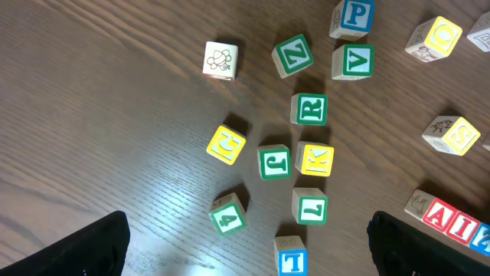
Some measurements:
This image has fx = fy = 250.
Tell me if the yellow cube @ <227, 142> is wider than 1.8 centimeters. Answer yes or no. yes
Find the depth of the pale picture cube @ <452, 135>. around 25.0 centimeters
